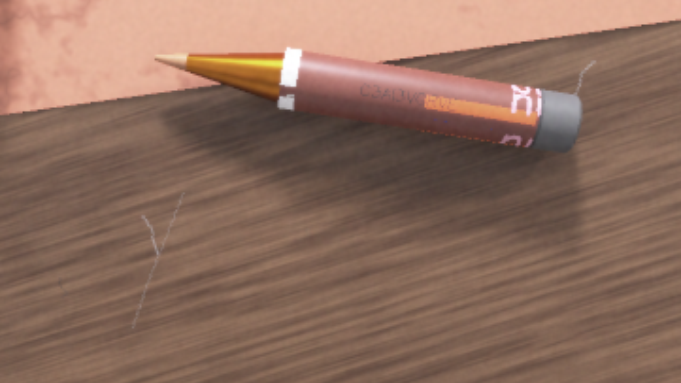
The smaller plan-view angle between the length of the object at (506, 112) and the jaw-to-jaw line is 9 deg.
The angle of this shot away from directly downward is 4 deg.
